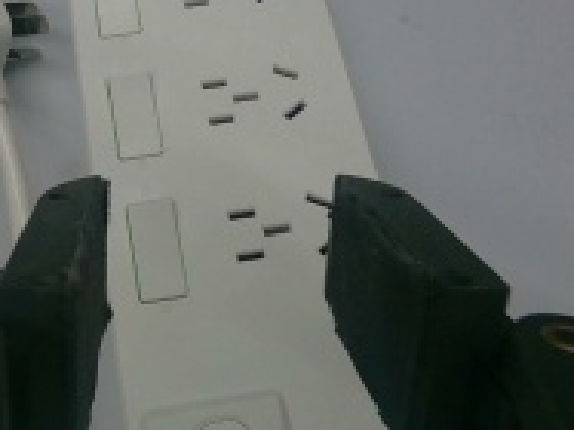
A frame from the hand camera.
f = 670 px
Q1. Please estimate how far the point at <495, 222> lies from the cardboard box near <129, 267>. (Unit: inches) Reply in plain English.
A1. This photo doesn't show any cardboard box.

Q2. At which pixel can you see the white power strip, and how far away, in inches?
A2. <231, 130>, 8.1 inches

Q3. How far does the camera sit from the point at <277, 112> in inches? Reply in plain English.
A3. Its depth is about 8.3 inches.

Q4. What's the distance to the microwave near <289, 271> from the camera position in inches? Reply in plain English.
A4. The camera can't see the microwave from here.

